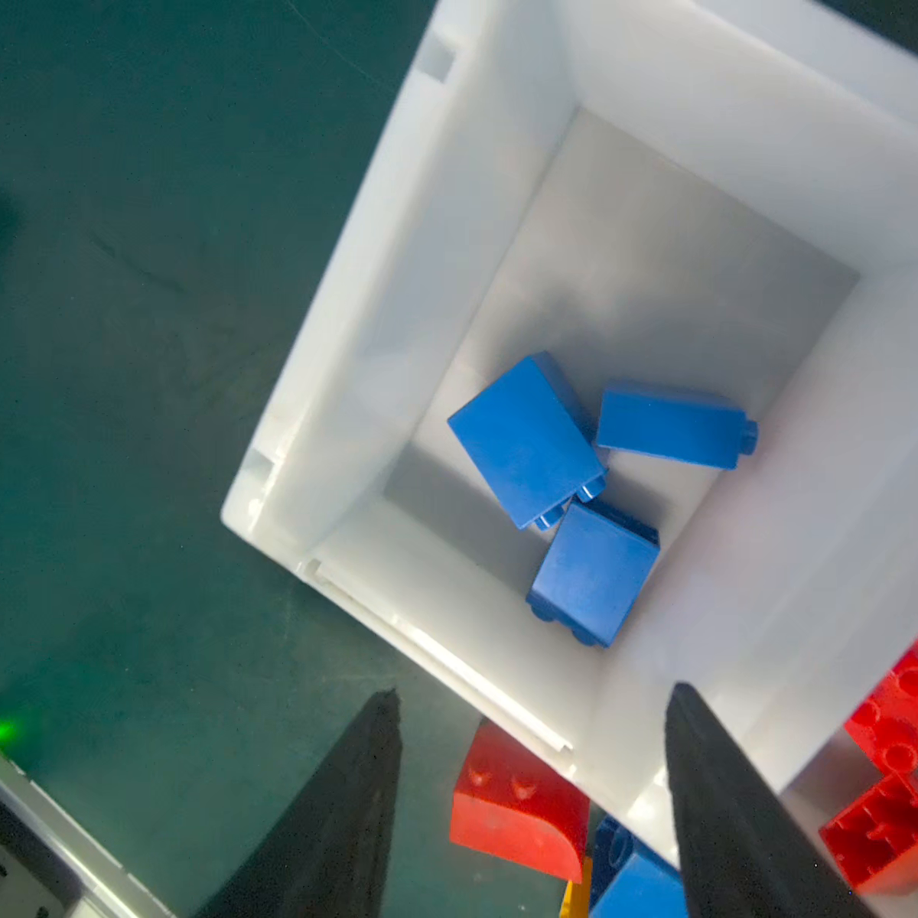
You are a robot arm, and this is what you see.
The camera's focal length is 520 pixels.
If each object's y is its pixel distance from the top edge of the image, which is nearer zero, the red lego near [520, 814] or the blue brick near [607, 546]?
the blue brick
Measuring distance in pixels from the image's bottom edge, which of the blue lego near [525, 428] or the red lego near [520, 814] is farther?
the blue lego
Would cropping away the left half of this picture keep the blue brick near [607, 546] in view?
yes
